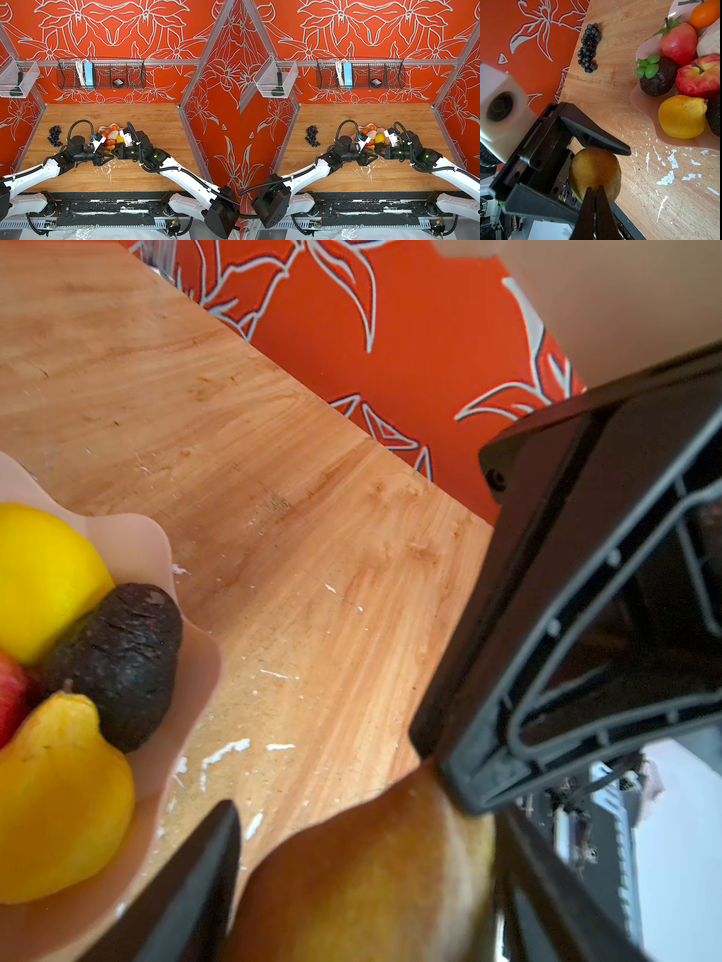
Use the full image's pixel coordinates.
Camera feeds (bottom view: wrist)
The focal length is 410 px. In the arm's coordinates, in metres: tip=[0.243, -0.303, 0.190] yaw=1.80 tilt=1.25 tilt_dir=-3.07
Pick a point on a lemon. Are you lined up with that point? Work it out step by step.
Lemon: pixel (21, 577)
Spot straight below the gripper: (359, 821)
Gap right in the picture ≈ -0.130 m
Gap up in the picture ≈ 0.108 m
Picture right, in the arm's axes = (cos(yaw), sin(yaw)) = (cos(1.80), sin(1.80)) = (-0.227, 0.974)
Picture up, in the arm's axes = (-sin(yaw), cos(yaw)) = (-0.974, -0.227)
Move = gap right × picture right + gap up × picture up = -0.130 × (-0.227, 0.974) + 0.108 × (-0.974, -0.227) = (-0.076, -0.151) m
Target = tip + move = (0.243, -0.303) + (-0.076, -0.151) = (0.167, -0.454) m
Distance to move = √((-0.076)² + (-0.151)²) = 0.169 m
Lined up (within 0.02 m)? 0.169 ≥ 0.02, so no
